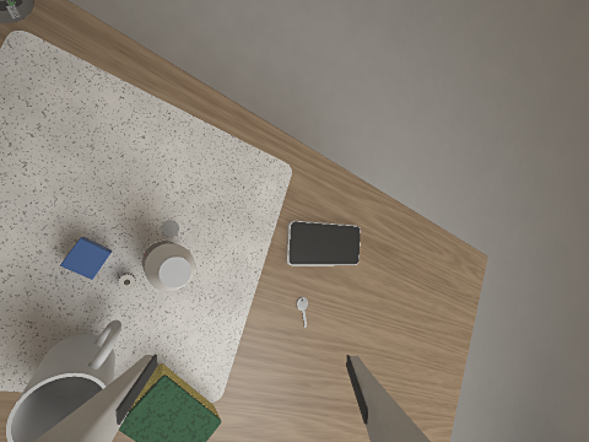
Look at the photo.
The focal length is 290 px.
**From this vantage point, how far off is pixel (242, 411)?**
Looks like 437 millimeters.

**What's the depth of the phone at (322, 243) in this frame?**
Approximately 500 millimeters.

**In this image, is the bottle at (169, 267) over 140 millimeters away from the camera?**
yes

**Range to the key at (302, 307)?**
It's about 486 millimeters away.

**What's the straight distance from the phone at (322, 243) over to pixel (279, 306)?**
124 millimeters

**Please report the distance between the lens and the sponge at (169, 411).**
About 349 millimeters.

